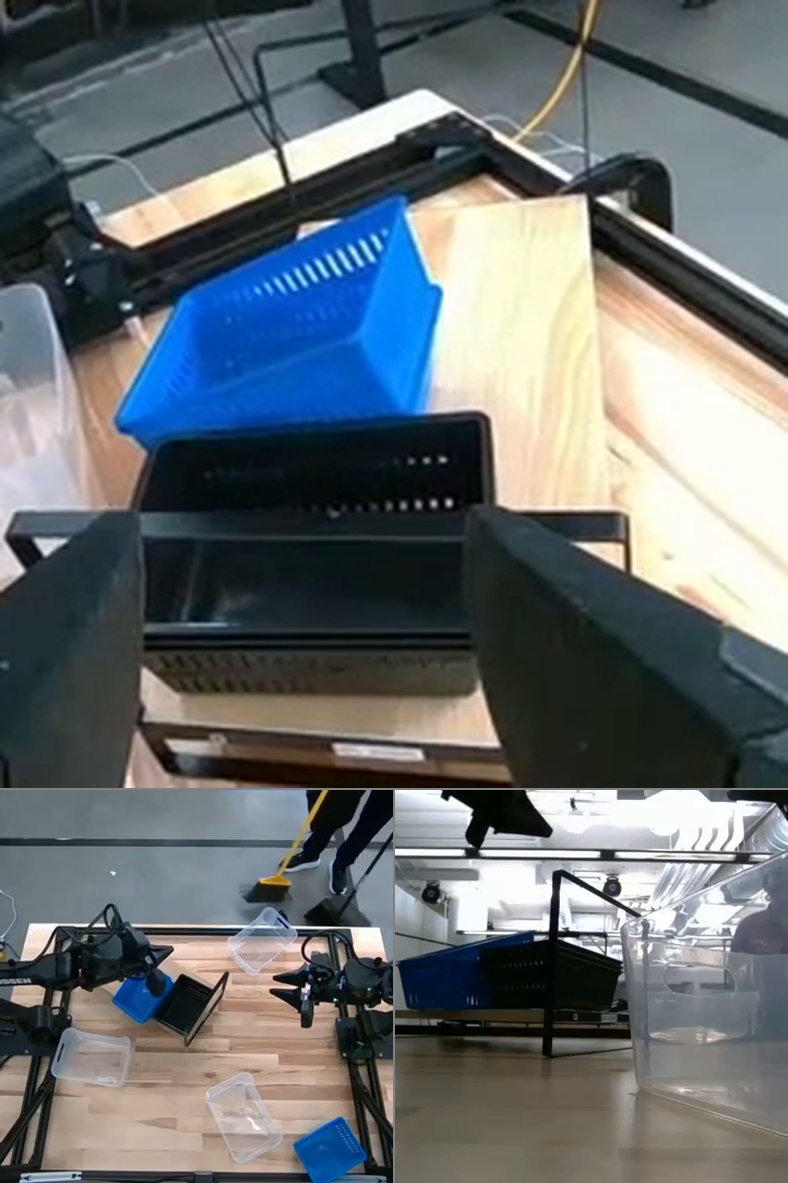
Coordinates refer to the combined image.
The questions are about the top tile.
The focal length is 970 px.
[INFO] the spot at 567,501 observed depth: 48.1 cm.
[INFO] the spot at 63,636 camera depth: 7.0 cm.
[INFO] Distance (the spot at 486,597, the spot at 567,501): 38.8 cm.
[INFO] the spot at 58,103 distance from viewpoint: 340.2 cm.
[INFO] distance between the spot at 58,103 and the spot at 73,138: 34.9 cm.
[INFO] the spot at 303,484 z distance from camera: 45.8 cm.
